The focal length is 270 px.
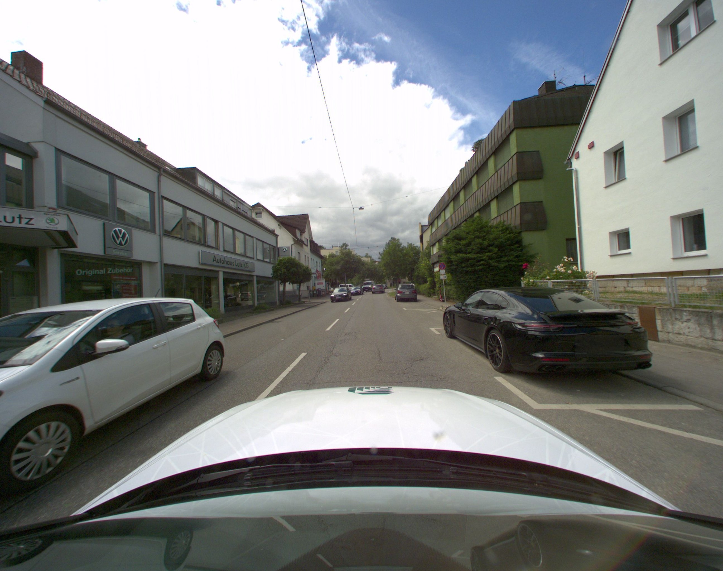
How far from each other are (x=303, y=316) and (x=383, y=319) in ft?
16.9

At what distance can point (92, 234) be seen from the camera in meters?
9.82

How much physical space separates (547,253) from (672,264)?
24.5 feet

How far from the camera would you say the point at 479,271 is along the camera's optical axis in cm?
1492

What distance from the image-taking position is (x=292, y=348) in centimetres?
664

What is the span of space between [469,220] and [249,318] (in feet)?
45.7

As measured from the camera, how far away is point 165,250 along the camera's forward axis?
13.3 m

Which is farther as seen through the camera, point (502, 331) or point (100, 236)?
point (100, 236)

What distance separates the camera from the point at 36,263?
8.30 meters

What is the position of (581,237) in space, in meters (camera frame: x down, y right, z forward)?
(-1.82, 8.62, 10.85)

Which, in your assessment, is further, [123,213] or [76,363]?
[123,213]

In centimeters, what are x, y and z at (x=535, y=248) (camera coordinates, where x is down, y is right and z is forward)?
(-192, 932, 1493)

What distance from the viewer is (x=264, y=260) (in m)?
25.6

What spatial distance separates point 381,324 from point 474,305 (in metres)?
4.46

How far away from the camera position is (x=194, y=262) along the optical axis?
1542cm

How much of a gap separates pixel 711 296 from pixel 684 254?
12.8 feet

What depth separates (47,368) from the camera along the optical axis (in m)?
2.43

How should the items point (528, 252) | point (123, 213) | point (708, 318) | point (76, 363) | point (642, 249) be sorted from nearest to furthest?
1. point (76, 363)
2. point (708, 318)
3. point (642, 249)
4. point (123, 213)
5. point (528, 252)

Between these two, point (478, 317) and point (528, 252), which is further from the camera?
point (528, 252)

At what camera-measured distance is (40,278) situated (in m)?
8.34

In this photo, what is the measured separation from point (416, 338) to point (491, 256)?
957 centimetres

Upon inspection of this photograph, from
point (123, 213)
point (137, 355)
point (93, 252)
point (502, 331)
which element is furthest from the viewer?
point (123, 213)

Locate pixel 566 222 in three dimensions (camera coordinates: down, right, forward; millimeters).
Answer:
(-3341, 11048, 14926)
